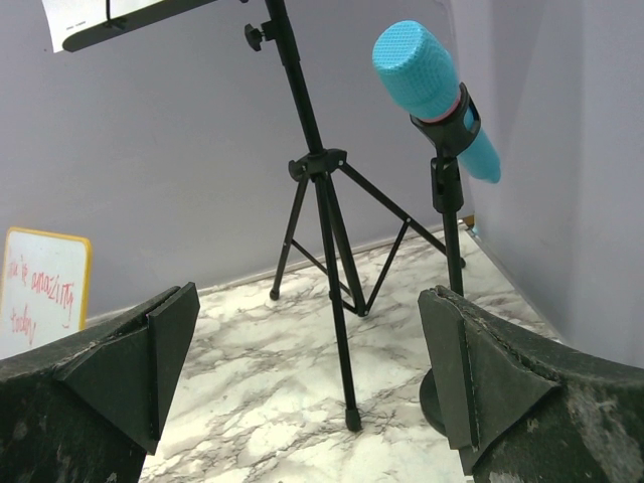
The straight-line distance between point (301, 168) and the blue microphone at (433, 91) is 255 millimeters.
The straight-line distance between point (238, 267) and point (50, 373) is 781 millimeters.
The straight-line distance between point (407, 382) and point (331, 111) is 460 millimeters.
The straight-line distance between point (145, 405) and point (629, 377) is 110 millimeters.
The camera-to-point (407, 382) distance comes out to 506 millimeters.
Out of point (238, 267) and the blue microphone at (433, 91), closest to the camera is the blue microphone at (433, 91).
